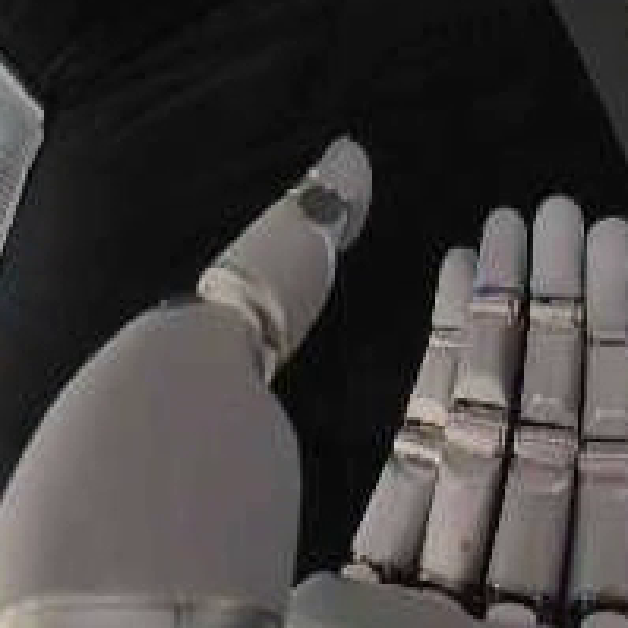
I'd like the distance from the camera to pixel (4, 17). 51.2 in
Compare pixel (209, 74) with pixel (440, 11): which one is closer to the camera? pixel (440, 11)
From where this photo was taken, how far away is pixel (175, 203)? 40.2 in
Estimate the true distance between pixel (4, 17) and pixel (266, 190). 55.4 in
Tell me the distance from the camera to pixel (203, 23). 49.8 in
Distance from camera to pixel (219, 14): does it exceed 20 in? Write 1 for yes and 0 for no. 1
Find the distance between pixel (266, 190) and the camera. 35.4 in
Calculate the distance from pixel (440, 11) to pixel (209, 74). 25.5 in
